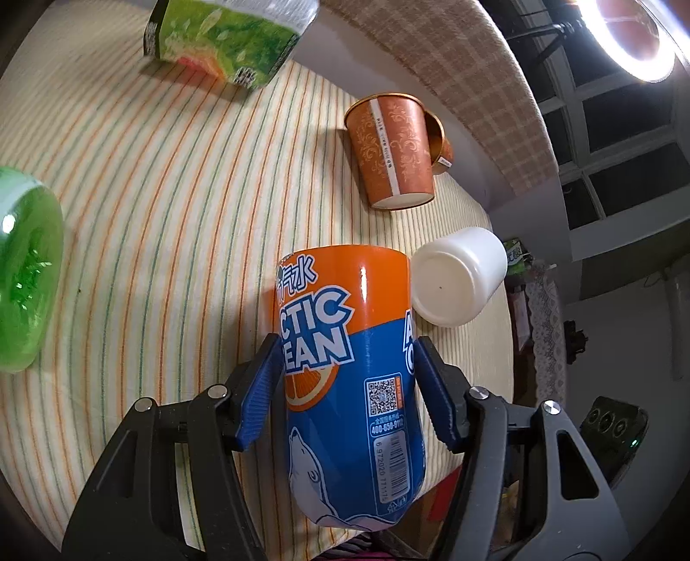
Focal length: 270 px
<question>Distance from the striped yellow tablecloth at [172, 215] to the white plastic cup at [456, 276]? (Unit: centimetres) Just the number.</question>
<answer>18.1</answer>
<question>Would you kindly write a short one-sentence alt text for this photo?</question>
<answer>A two-fingered gripper reaches for a printed drink container on a striped tablecloth.</answer>
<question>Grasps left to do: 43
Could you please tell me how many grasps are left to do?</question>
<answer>43 grasps</answer>
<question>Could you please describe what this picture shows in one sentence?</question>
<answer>A black gripper with two fingers is positioned around an orange-and-blue drink container above a striped tablecloth, with patterned paper cups, a white container and green items nearby.</answer>
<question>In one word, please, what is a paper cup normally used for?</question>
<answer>Drinking</answer>
